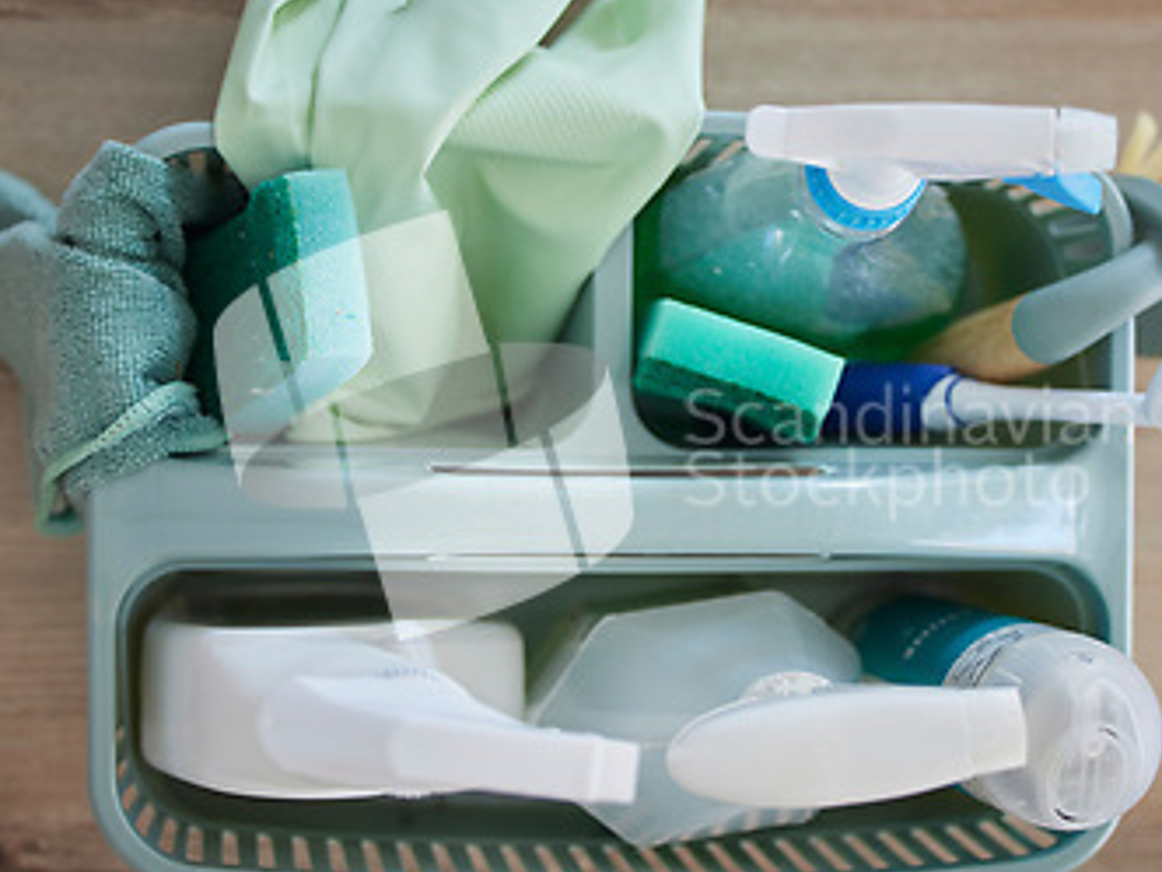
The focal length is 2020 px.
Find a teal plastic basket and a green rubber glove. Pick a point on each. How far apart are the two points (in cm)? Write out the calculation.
Teal plastic basket: pixel (670, 551), depth ≈ 64.6 cm
Green rubber glove: pixel (463, 113), depth ≈ 64.1 cm
Offset in the image plane ≈ 15.4 cm
Depth offset = 64.6 - 64.1 = 0.5 cm
Distance = sqrt(offset in the image plane^2 + depth offset^2) = sqrt(15.4^2 + 0.5^2) = 15.4 cm
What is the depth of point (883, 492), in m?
0.65
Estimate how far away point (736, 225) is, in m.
0.66
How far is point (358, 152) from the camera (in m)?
0.64
